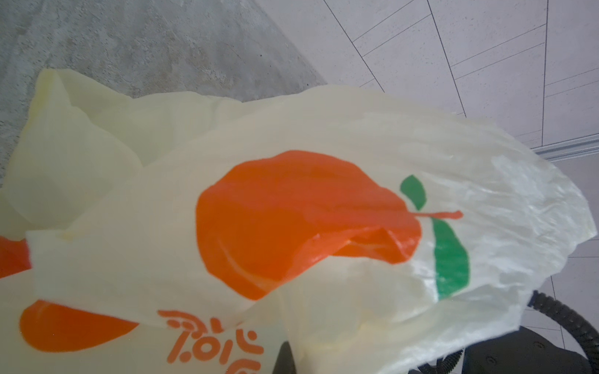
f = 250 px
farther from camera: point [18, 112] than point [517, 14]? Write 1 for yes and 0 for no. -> 0
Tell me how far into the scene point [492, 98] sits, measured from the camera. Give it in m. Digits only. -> 0.572
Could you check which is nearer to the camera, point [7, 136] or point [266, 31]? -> point [7, 136]
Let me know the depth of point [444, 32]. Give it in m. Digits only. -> 0.453
